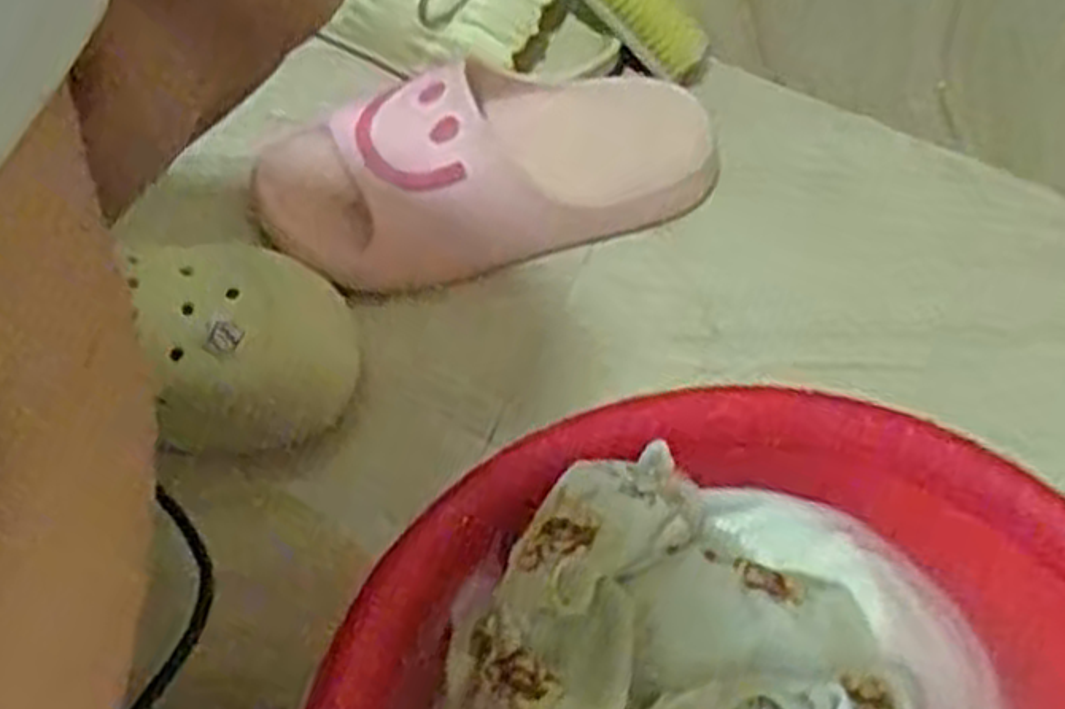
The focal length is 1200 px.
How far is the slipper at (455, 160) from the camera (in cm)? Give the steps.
Opposite edges: (263, 231), (703, 104)
Real size across the view ~ 26.0 cm
Size in pixels = sqrt((703 - 263)**2 + (231 - 104)**2) = 458 px
Distance = focal length * real size / size in pixels = 1200 * 26.0 / 458 = 68.1 cm
